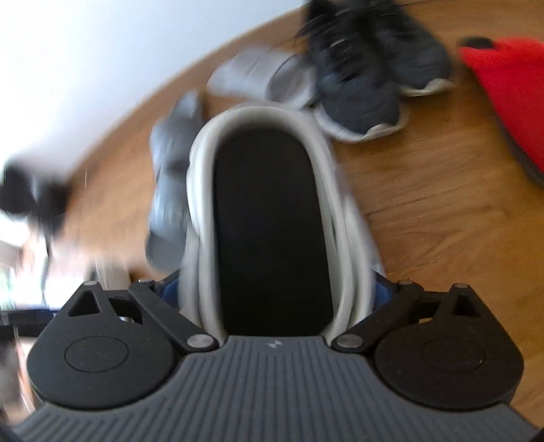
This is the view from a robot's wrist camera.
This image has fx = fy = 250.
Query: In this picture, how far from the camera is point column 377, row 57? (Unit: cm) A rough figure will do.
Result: about 20 cm
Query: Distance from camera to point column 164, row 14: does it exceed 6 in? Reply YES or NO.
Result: YES
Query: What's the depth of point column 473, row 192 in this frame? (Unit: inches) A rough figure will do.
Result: about 7 in
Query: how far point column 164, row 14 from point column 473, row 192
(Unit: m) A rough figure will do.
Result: about 0.56 m
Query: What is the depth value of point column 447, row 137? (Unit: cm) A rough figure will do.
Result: about 20 cm
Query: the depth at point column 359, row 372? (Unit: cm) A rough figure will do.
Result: about 5 cm
